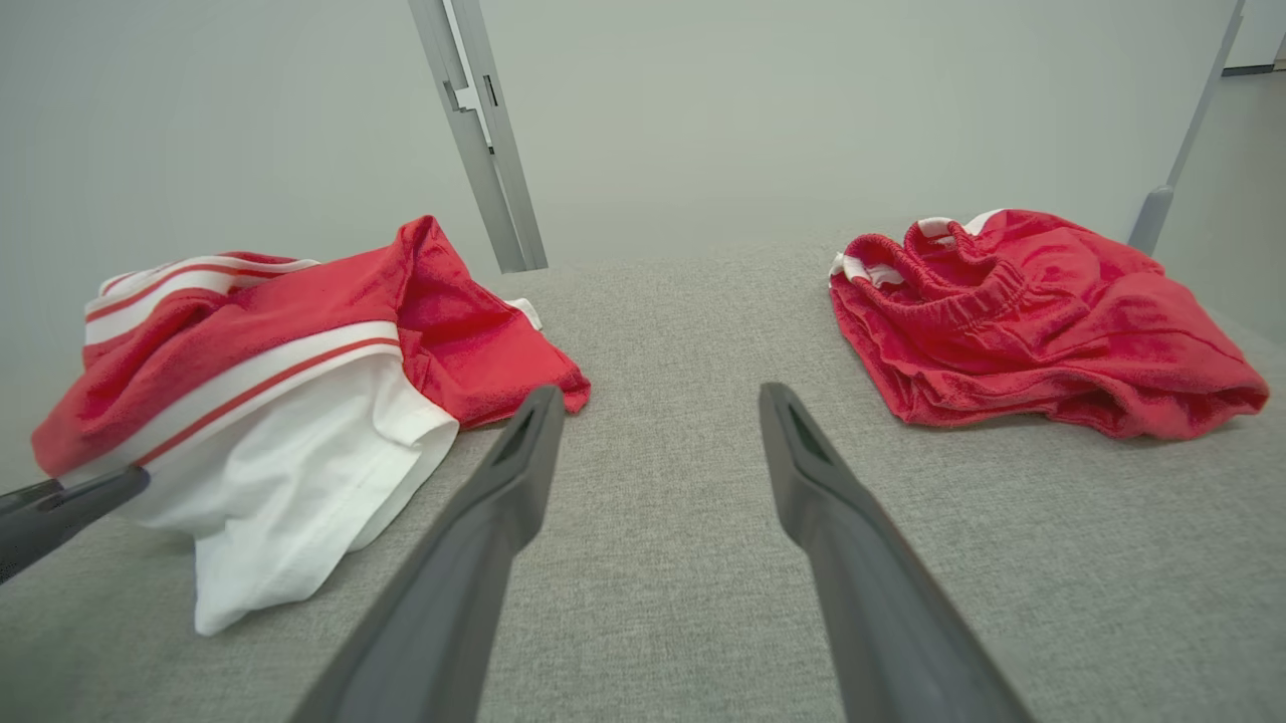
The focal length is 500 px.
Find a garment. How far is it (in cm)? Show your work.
Position in the image: (287, 378)
Edges: (199, 257), (385, 526)
Span in the image = sqrt((385 - 199)**2 + (526 - 257)**2) = 327 px
Real span ~ 14.4 cm
Distance = focal length * real span / span in the image = 500 * 14.4 / 327 = 22.0 cm
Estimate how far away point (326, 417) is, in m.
0.214
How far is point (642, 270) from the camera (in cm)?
40.3
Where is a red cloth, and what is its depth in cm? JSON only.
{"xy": [1016, 317], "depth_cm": 21.4}
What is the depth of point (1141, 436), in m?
0.205
